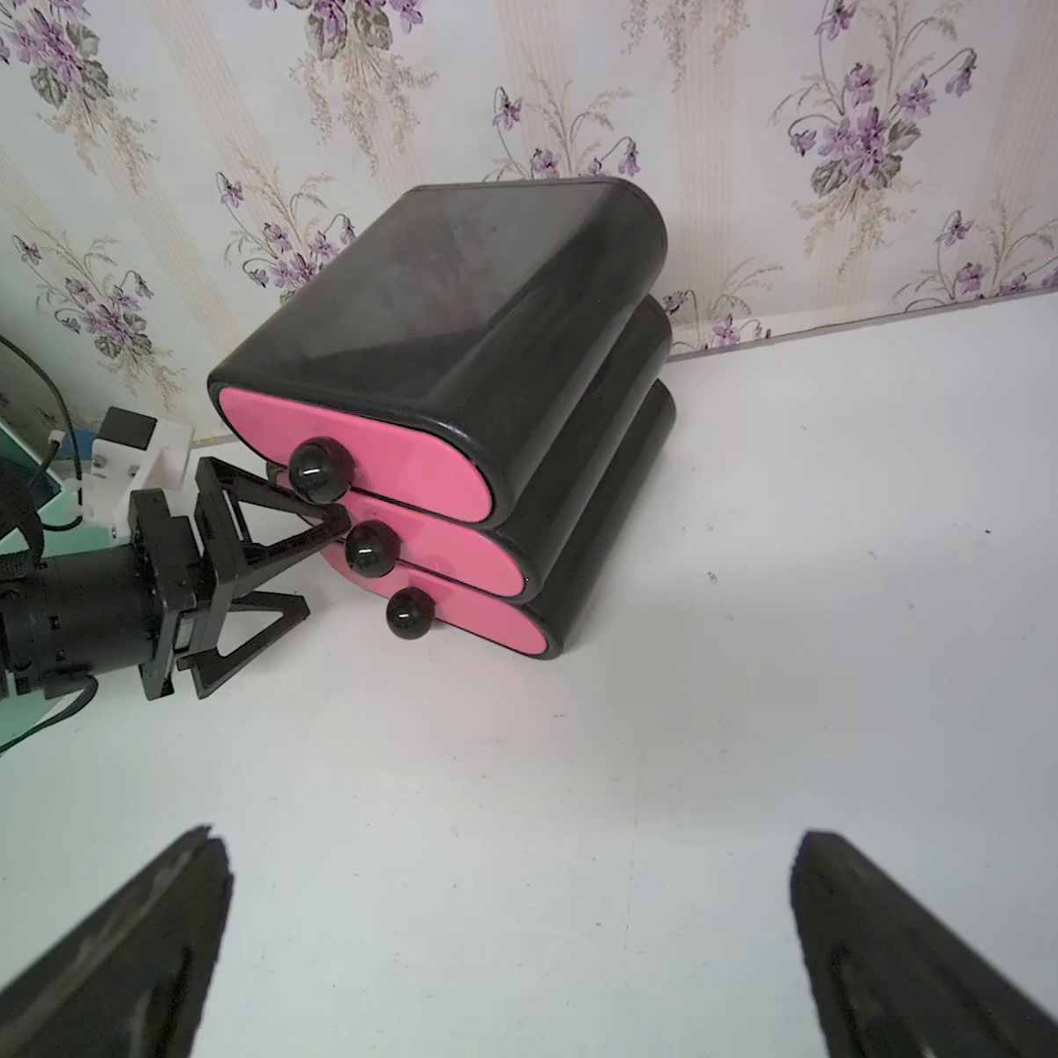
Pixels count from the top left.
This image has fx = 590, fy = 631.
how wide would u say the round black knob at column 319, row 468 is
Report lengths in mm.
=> 29
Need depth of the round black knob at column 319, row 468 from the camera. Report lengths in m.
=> 0.279
